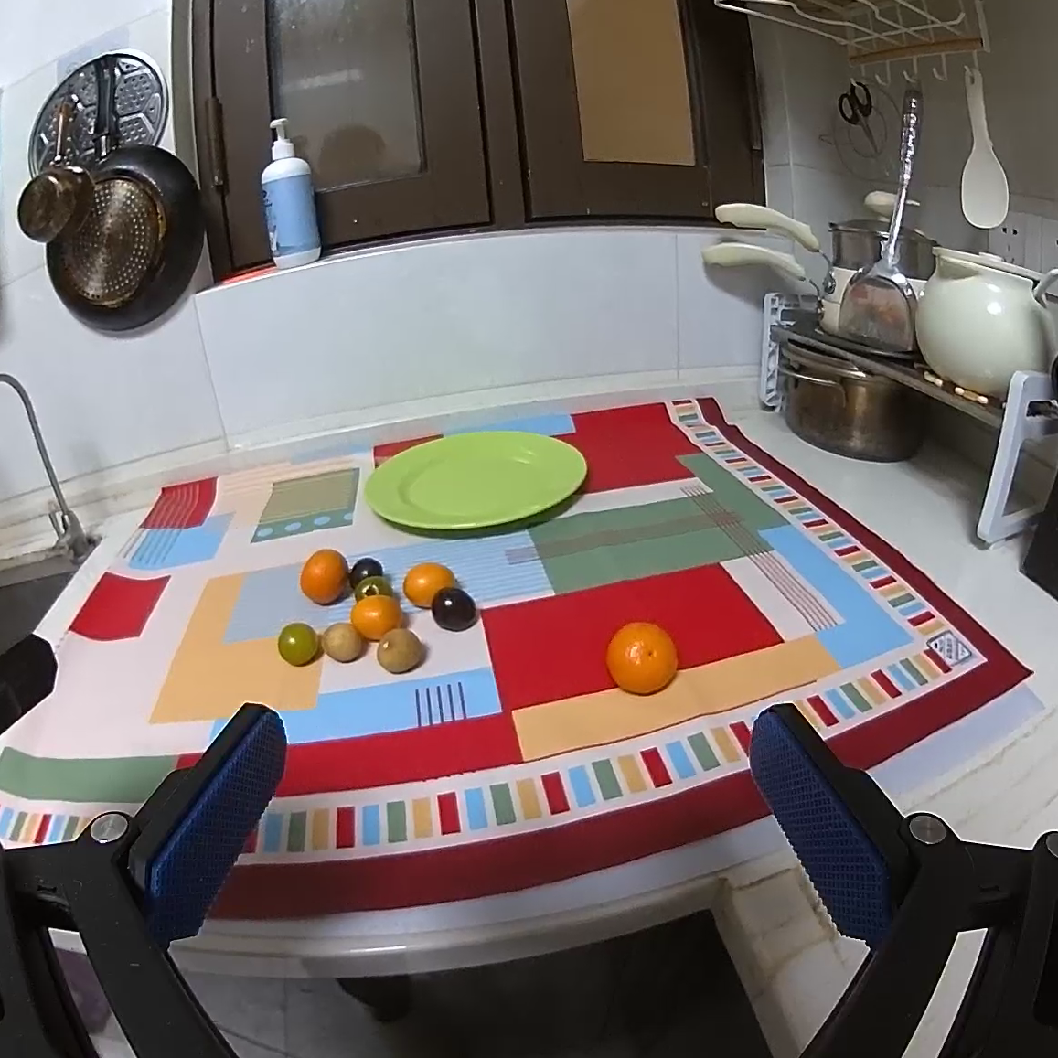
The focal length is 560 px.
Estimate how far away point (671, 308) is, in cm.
65.3
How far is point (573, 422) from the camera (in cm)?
66.6
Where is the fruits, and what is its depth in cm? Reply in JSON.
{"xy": [379, 611], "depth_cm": 36.2}
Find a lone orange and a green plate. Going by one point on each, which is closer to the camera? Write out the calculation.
Lone orange: at (641, 658), depth ≈ 29.8 cm
Green plate: at (476, 480), depth ≈ 56.9 cm
Comparison: 29.8 < 56.9
Closer to the camera: lone orange
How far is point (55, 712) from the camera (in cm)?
30.4
